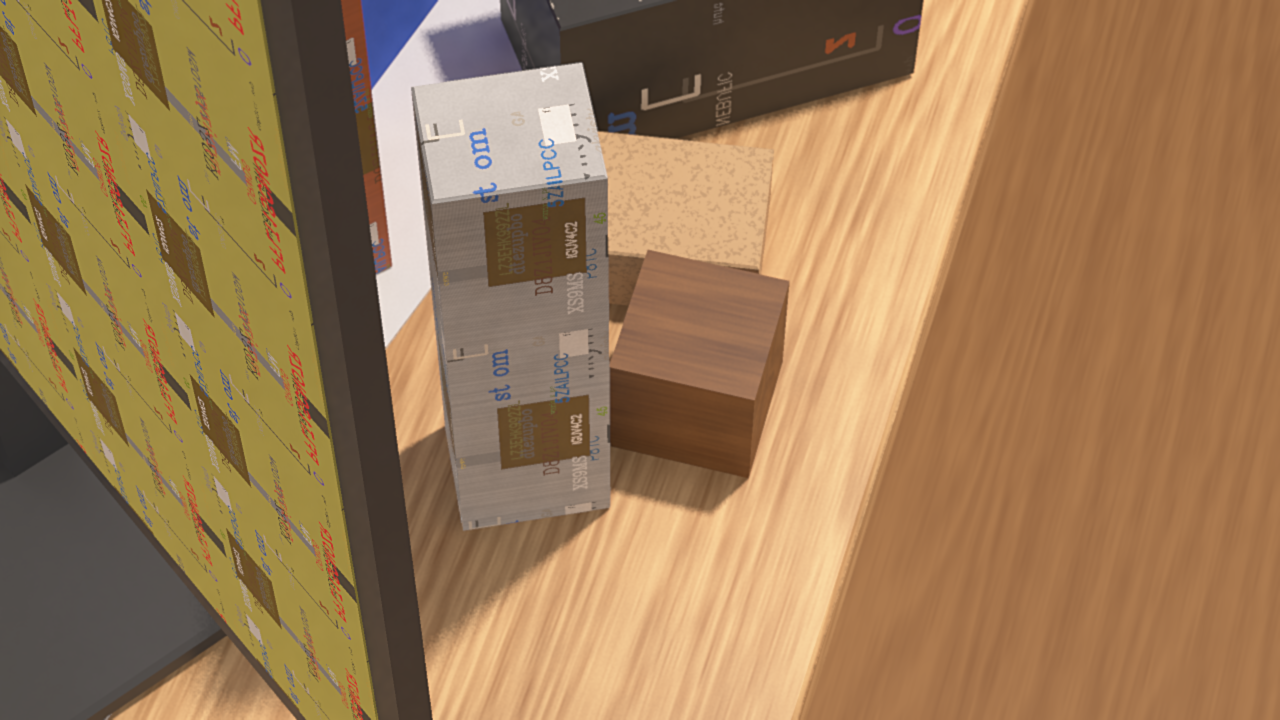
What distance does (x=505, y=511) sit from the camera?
861mm

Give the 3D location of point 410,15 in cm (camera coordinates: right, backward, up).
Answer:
(-7.9, -96.6, 11.9)

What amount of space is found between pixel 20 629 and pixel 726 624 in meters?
0.211

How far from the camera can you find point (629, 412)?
2.835 ft

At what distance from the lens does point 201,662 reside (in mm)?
841

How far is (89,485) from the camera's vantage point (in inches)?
33.91

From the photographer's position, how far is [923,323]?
0.912 metres

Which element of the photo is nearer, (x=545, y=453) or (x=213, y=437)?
(x=213, y=437)

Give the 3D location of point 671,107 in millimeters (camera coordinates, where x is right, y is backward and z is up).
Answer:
(11, -934, 84)

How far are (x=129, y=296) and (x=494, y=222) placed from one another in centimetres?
18.6

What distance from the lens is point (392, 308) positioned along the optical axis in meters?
0.911

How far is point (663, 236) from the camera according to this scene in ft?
2.930

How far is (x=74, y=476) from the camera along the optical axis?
86.3 cm

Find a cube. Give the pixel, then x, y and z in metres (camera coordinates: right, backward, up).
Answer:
(697, 363), at (0.017, -0.847, -0.001)

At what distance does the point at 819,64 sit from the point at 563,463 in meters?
0.184

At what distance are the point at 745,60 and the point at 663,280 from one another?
0.102 m

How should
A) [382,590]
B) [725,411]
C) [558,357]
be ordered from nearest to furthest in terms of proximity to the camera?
[382,590] < [558,357] < [725,411]

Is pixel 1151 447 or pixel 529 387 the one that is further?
pixel 1151 447
